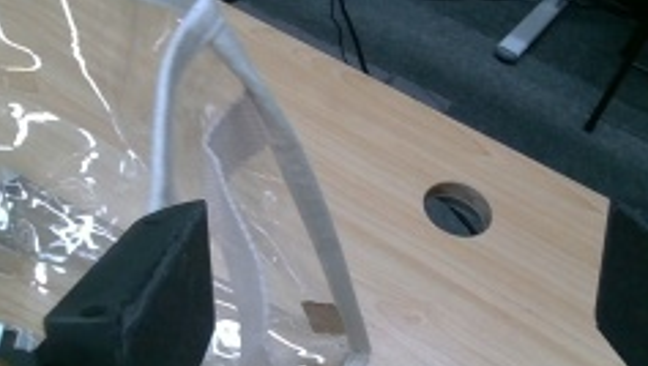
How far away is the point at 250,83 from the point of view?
0.655ft

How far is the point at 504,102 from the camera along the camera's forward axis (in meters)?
1.459

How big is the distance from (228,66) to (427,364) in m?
0.212

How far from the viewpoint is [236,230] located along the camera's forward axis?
183mm

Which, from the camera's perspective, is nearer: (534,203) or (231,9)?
(534,203)

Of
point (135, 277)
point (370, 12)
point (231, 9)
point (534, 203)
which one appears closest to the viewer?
point (135, 277)

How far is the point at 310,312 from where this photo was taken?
11.63 inches

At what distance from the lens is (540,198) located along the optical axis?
0.421 metres

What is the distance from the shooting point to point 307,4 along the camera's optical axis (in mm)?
1624

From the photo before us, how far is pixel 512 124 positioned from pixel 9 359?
1.441 m

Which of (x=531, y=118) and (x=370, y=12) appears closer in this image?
(x=531, y=118)

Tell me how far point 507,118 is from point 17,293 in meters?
1.269

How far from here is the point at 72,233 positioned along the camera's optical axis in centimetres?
35.4

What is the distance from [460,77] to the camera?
4.928 ft

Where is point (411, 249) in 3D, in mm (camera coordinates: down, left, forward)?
(43, -56, 377)

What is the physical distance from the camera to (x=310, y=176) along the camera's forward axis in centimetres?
22.8

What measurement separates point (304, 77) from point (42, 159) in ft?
0.650

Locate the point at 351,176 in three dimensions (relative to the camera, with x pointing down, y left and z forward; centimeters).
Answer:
(-0.5, -2.0, 41.2)

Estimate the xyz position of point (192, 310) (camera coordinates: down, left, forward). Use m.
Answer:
(0.018, 0.019, 0.086)

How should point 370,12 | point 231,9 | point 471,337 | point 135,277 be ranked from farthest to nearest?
point 370,12 > point 231,9 > point 471,337 > point 135,277

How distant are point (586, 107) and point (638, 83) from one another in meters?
0.229

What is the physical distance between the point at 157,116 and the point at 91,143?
10.66 inches

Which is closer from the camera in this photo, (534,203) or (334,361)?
(334,361)
